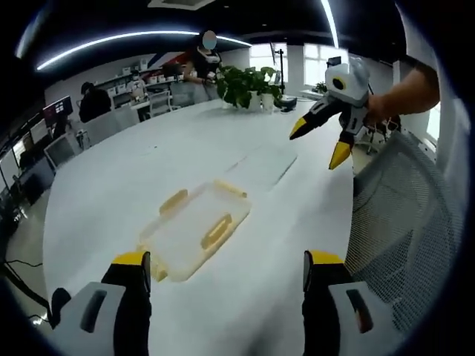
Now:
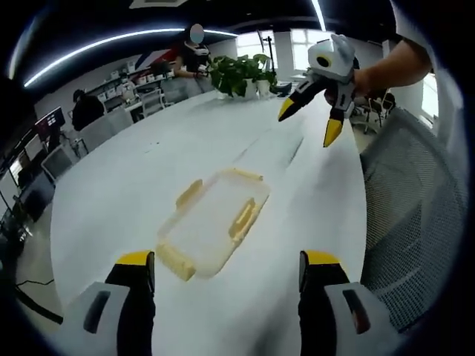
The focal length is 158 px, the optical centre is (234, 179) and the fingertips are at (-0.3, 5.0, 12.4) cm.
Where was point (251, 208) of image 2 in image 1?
[227, 224]
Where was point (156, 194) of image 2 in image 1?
[146, 197]
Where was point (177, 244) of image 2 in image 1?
[155, 247]
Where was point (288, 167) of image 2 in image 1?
[275, 186]
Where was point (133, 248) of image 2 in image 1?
[121, 247]
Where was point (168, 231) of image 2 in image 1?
[150, 233]
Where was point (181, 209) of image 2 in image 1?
[165, 214]
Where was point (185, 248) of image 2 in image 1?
[161, 252]
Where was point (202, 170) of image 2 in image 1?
[195, 178]
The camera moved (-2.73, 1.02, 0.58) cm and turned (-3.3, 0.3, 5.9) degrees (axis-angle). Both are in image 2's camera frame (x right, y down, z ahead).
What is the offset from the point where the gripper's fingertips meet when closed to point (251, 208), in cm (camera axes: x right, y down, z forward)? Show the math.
Same point in image 1: (227, 224)
Lens distortion: small
Without the rotation = (227, 224) rotated by (3.3, -0.3, -5.9) degrees = (230, 215)
Parallax in x = 230 - 251 = -21 px
Pixels from centre = 230 - 234 = -4 px
Depth = (focal length * move right - pixels from centre * move ahead) / parallax = (158 * (-2.73) - (-4) * 0.58) / (-21) = (-431.34 - (-2.32)) / (-21) = -429.02 / (-21) = 20.4 cm
Right of the camera = (x - centre x) * depth / focal length = (251 - 234) * 20.4 / 158 = 2.2 cm
Down from the camera = (y - centre y) * depth / focal length = (208 - 179) * 20.4 / 158 = 3.7 cm
Offset = (right, down, depth) - fingertips = (2.2, 3.7, 20.4) - (-0.3, 5.0, 12.4) = (2.5, -1.3, 8.0) cm
Between the fingers? no
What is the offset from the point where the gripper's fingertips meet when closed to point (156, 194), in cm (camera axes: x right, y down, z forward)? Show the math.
Same point in image 1: (146, 197)
Lens distortion: too large to triangulate
Depth ~ 28.5 cm
Right of the camera ~ -15.3 cm
Down from the camera ~ 2.9 cm
Offset = (right, down, depth) - fingertips = (-15.3, 2.9, 28.5) - (-0.3, 5.0, 12.4) = (-15.0, -2.1, 16.1) cm
Between the fingers? no
